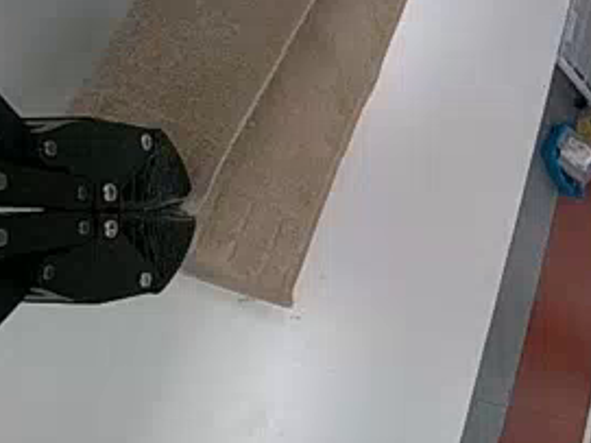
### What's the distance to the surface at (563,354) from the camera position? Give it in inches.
Approximately 88.4 in.

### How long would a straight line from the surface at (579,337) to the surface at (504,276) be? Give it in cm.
Roughly 80.8 cm in a straight line.

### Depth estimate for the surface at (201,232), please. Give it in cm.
33.6 cm, roughly.

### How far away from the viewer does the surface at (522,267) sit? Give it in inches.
The depth is 78.4 in.

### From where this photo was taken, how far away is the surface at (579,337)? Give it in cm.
232.6 cm, roughly.

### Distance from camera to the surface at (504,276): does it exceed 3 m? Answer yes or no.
No

